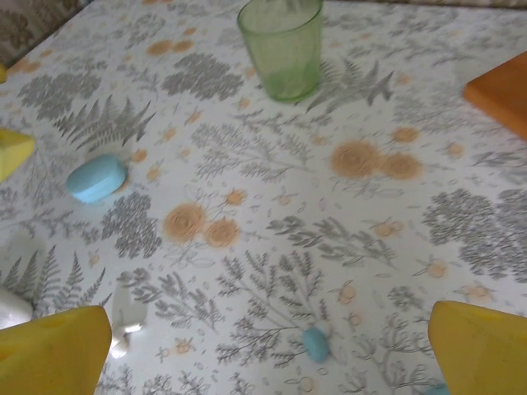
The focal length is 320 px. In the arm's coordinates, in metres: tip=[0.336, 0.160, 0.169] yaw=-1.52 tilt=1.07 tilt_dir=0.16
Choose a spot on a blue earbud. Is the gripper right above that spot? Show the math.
Blue earbud: pixel (314, 344)
Spot straight below the gripper: (313, 378)
Offset right in the picture ≈ 0.003 m
Offset up in the picture ≈ 0.019 m
Picture right, in the arm's axes = (cos(yaw), sin(yaw)) = (cos(-1.52), sin(-1.52)) = (0.051, -0.999)
Picture up, in the arm's axes = (-sin(yaw), cos(yaw)) = (0.999, 0.051)
Move = offset right · picture right + offset up · picture up = 0.003 · (0.051, -0.999) + 0.019 · (0.999, 0.051) = (0.019, -0.002) m
New position = tip + move = (0.336, 0.160) + (0.019, -0.002) = (0.355, 0.158) m
Distance to move = √(0.019² + (-0.002)²) = 0.019 m
Lined up (within 0.02 m)? 0.019 < 0.02, so yes
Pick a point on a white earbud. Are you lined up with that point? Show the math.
White earbud: pixel (120, 348)
Spot straight below the gripper: (313, 378)
Offset right in the picture ≈ -0.147 m
Offset up in the picture ≈ 0.024 m
Picture right, in the arm's axes = (cos(yaw), sin(yaw)) = (cos(-1.52), sin(-1.52)) = (0.051, -0.999)
Picture up, in the arm's axes = (-sin(yaw), cos(yaw)) = (0.999, 0.051)
Move = offset right · picture right + offset up · picture up = -0.147 · (0.051, -0.999) + 0.024 · (0.999, 0.051) = (0.016, 0.148) m
New position = tip + move = (0.336, 0.160) + (0.016, 0.148) = (0.352, 0.308) m
Distance to move = √(0.016² + 0.148²) = 0.149 m
Lined up (within 0.02 m)? 0.149 ≥ 0.02, so no
